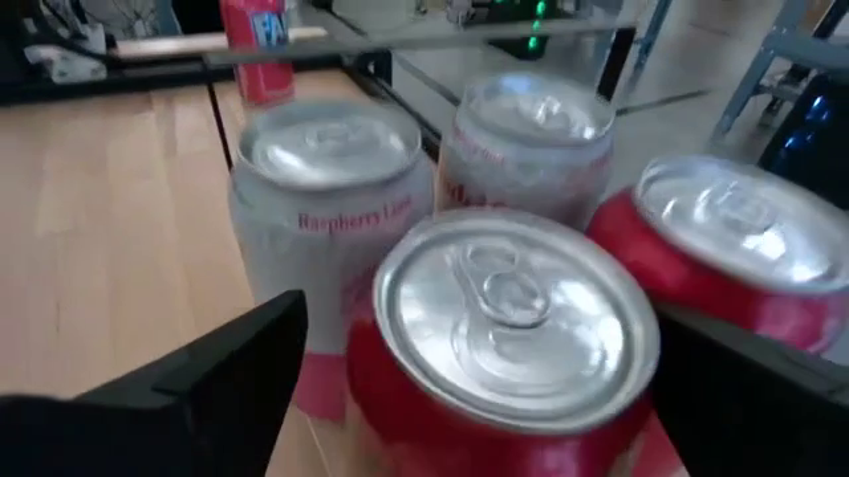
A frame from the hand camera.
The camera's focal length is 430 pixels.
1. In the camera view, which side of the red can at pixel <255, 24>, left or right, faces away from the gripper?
Left.
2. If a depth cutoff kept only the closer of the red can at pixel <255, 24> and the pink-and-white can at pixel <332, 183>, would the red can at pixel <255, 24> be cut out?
Yes.
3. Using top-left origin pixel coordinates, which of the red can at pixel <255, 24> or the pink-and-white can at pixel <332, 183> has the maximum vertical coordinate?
The pink-and-white can.
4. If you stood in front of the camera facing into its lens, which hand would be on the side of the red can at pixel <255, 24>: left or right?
Right.
